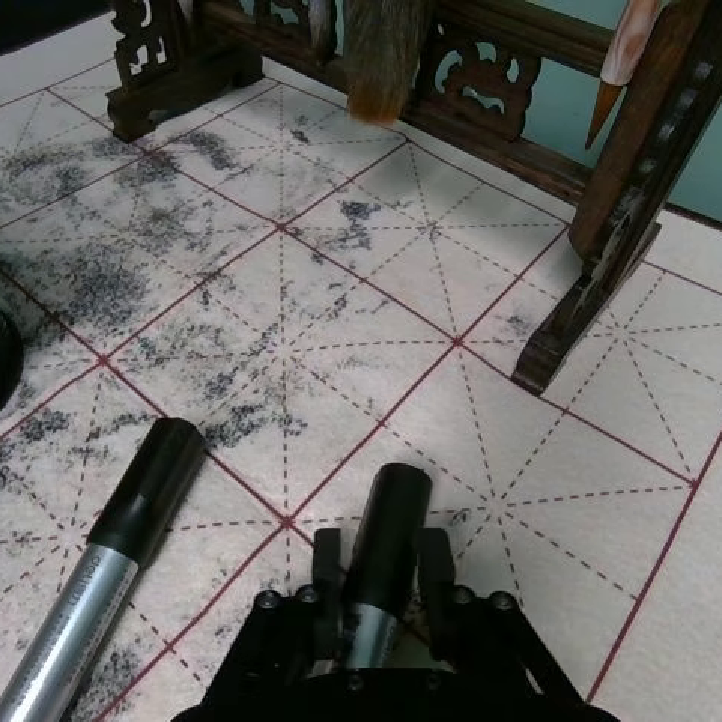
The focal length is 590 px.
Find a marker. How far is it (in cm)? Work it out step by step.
Pixel: (124, 540)
Edges: (76, 565), (127, 592)
Size in the image = sqrt((127 - 76)^2 + (592 - 565)^2) = 58 px
Real size: about 1.7 cm
Depth = focal length * real size / size in the image = 590 * 1.7 / 58 = 17.3 cm
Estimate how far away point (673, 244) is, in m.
0.285
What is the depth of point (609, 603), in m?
0.181
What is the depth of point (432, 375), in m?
0.233
